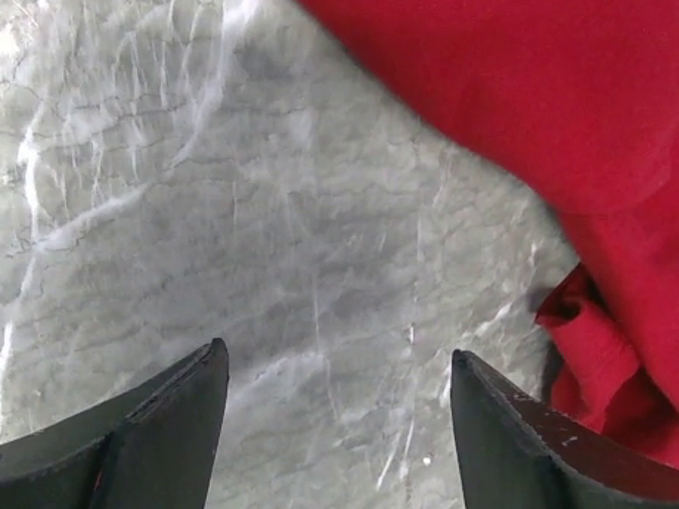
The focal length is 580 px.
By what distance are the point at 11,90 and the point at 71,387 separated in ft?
0.26

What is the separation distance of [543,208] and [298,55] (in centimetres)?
10.8

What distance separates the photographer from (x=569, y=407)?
0.713 ft

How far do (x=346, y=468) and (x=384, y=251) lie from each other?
81 mm

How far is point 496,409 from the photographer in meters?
0.10

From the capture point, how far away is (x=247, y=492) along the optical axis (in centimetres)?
19.1

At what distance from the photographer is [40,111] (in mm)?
143

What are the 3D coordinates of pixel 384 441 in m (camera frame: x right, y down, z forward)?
(0.017, 0.070, 0.210)

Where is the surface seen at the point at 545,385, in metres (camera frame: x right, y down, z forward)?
(0.088, 0.056, 0.239)

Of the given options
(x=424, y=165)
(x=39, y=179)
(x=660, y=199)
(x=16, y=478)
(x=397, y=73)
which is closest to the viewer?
(x=16, y=478)

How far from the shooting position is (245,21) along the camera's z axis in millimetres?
157

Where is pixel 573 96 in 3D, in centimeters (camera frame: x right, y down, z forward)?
(7.2, -4.8, 17.7)

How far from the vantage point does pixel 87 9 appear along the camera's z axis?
0.466 feet

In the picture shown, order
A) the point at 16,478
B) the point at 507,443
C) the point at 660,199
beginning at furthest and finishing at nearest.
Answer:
the point at 660,199
the point at 507,443
the point at 16,478

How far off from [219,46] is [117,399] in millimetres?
96

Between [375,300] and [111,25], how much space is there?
0.359 ft

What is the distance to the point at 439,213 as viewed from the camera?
19.6 cm

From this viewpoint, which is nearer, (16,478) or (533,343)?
(16,478)

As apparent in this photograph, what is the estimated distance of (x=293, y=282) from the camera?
18.0 centimetres

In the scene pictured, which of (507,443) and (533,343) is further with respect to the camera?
(533,343)

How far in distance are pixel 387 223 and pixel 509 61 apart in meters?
0.06

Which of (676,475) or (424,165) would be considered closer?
(676,475)

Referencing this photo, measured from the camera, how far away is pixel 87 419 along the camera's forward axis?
0.308 feet
